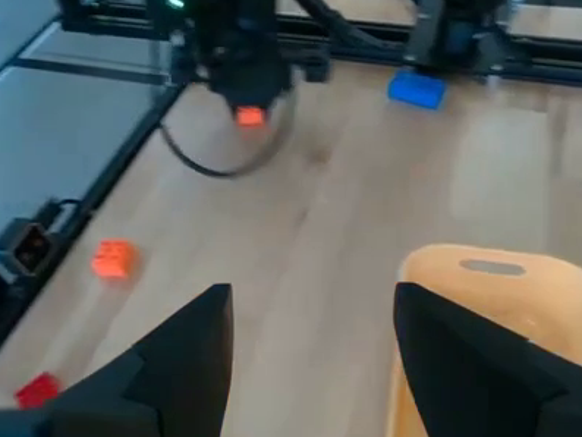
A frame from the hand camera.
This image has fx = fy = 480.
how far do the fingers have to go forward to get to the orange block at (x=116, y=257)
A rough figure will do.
35 cm.
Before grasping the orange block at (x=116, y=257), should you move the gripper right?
No.
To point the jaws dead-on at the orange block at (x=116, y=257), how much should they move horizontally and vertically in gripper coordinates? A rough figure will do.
17 cm to the left, 15 cm down.
